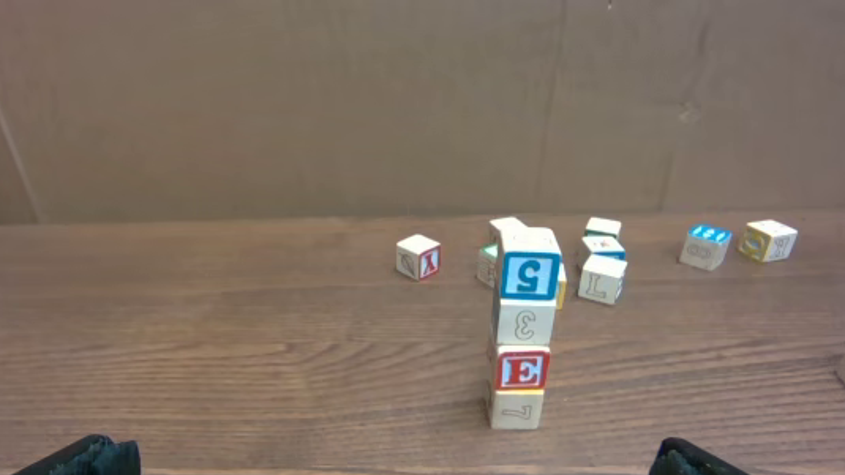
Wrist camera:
### If the camera pans right, will the white cube at (605, 228) drift toward the middle of the frame?
yes

### If I put my fingers on the right side of the J-marked cube at (416, 250), from the camera's view, are they between the J-marked cube at (416, 250) and the white cube at (605, 228)?
yes

### If a spotlight sweeping sideways lit the J-marked cube at (416, 250) first and then the stray cube at (708, 239), which way was it moving, right or left?
right

### To drag the stray cube at (708, 239) away from the centre of the photo, which way should it be pulled, right or left?
right

